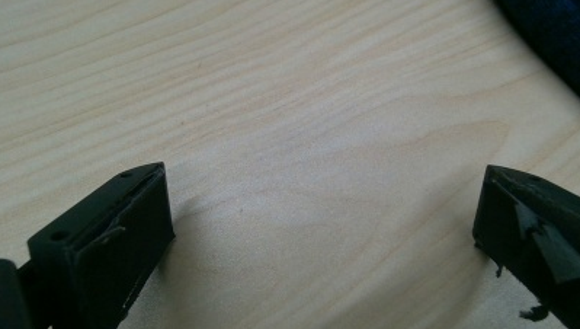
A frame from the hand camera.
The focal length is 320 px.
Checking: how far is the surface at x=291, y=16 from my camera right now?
14.0 centimetres
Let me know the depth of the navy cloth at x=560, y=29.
12.2 centimetres
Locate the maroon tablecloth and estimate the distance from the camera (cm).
can't see any maroon tablecloth
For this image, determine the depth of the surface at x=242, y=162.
11.0 centimetres
